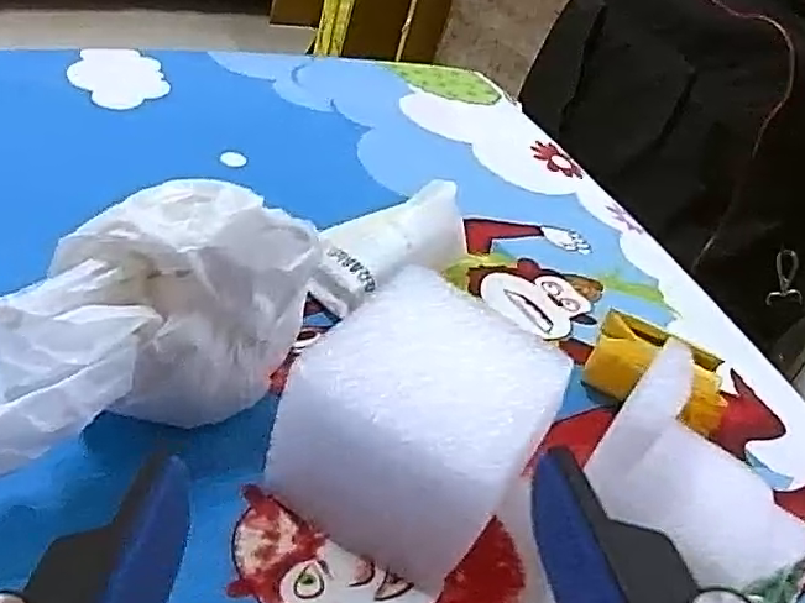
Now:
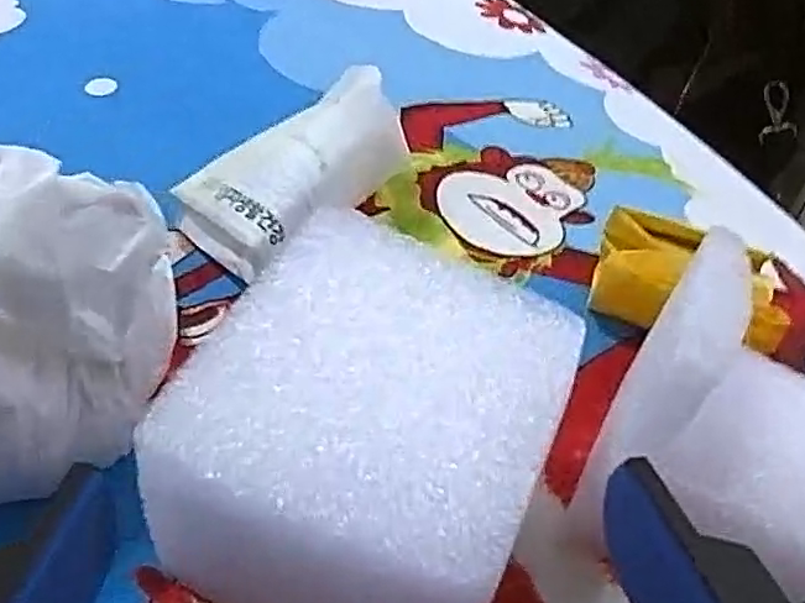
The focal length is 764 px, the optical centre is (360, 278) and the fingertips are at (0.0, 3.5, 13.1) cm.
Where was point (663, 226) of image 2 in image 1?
[643, 328]
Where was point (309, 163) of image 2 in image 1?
[398, 242]
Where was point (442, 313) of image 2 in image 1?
[482, 340]
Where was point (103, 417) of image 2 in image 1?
[243, 376]
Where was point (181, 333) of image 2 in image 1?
[294, 341]
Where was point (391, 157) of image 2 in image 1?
[454, 252]
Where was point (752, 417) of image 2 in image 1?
[684, 471]
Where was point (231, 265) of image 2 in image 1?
[330, 304]
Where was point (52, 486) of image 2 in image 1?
[197, 419]
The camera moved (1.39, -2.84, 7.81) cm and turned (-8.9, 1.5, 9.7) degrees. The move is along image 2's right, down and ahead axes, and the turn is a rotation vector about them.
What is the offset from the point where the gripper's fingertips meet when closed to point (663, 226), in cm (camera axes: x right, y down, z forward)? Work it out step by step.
Match in image 1: (643, 328)
Lens distortion: large, but it mostly cancels out here
Without the rotation = (643, 328) rotated by (8.9, -1.5, -9.7) degrees = (617, 163)
Shift in y = 163 - 226 = -63 px
Pixels from centre = 163 - 278 = -115 px
Depth = (focal length * move down - pixels from centre * move ahead) / shift = (764 * (-2.84) - (-115) * 7.81) / (-63) = (-2169.76 - (-898.15)) / (-63) = -1271.61 / (-63) = 20.2 cm
Right of the camera: about 8.5 cm
Down from the camera: about -1.5 cm
Offset = (right, down, depth) - fingertips = (8.5, -1.5, 20.2) - (0.0, 3.5, 13.1) = (8.5, -5.0, 7.1) cm
Would closing now pinch that exact spot? no
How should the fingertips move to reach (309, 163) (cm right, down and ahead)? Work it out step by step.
Match in image 1: (398, 242)
Lens distortion: small
Without the rotation = (398, 242) rotated by (8.9, -1.5, -9.7) degrees = (362, 117)
Shift in x = 362 - 309 = 53 px
Pixels from centre = 362 - 360 = 2 px
Depth = (focal length * move right - pixels from centre * move ahead) / shift = (764 * 1.39 - 2 * 7.81) / 53 = (1061.96 - 15.62) / 53 = 1046.34 / 53 = 19.7 cm
Right of the camera = (x - centre x) * depth / focal length = (309 - 360) * 19.7 / 764 = -1.3 cm
Down from the camera = (y - centre y) * depth / focal length = (163 - 278) * 19.7 / 764 = -3.0 cm
Offset = (right, down, depth) - fingertips = (-1.3, -3.0, 19.7) - (0.0, 3.5, 13.1) = (-1.3, -6.5, 6.6) cm
Would closing now pinch that exact spot? no
